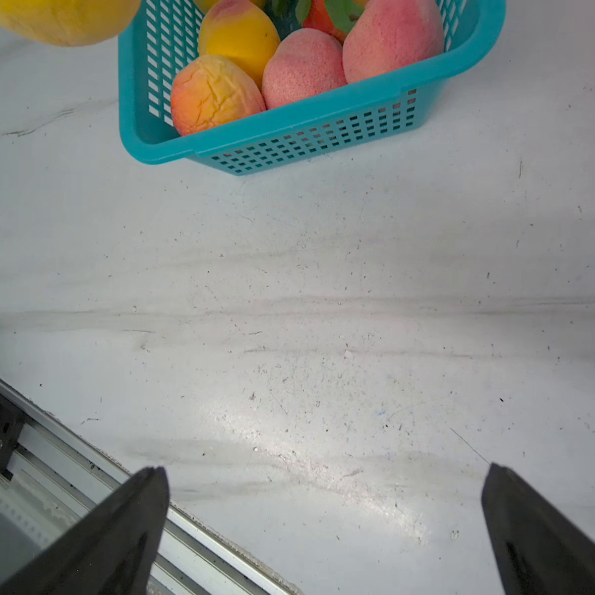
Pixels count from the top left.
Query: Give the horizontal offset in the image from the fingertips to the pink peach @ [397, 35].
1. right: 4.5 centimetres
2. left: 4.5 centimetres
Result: 1
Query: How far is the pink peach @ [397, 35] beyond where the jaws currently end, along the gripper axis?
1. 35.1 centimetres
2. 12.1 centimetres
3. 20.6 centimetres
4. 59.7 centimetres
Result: 3
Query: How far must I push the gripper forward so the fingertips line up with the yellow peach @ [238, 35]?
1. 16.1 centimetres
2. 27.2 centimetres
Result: 2
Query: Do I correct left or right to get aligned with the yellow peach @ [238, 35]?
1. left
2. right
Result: 1
